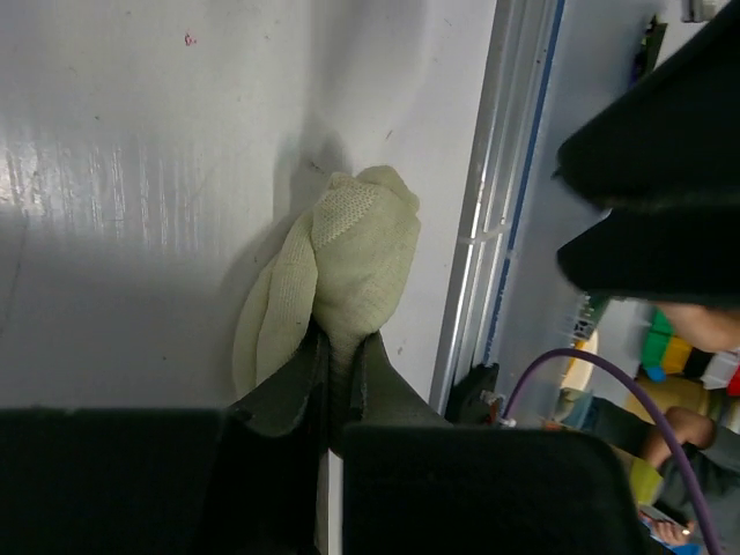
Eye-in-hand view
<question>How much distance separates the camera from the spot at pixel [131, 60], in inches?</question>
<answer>3.3 inches.</answer>
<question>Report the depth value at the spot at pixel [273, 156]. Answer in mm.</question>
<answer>120 millimeters.</answer>
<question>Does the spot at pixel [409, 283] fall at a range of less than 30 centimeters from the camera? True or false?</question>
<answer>True.</answer>
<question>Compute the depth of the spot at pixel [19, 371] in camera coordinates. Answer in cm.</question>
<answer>8.4 centimeters.</answer>
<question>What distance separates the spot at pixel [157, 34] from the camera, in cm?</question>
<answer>8.7 centimeters.</answer>
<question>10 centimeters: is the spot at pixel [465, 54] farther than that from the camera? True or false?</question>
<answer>True.</answer>
